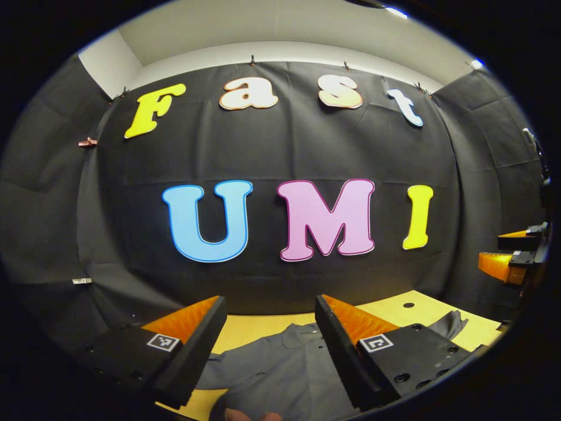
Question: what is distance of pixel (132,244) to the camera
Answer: 58.4 cm

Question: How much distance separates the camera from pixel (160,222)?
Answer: 59.5 cm

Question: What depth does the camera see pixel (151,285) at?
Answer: 61.9 cm

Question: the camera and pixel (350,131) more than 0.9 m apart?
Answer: no

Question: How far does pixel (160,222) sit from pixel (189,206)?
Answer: 14.1 cm

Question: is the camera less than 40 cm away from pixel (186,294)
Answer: no

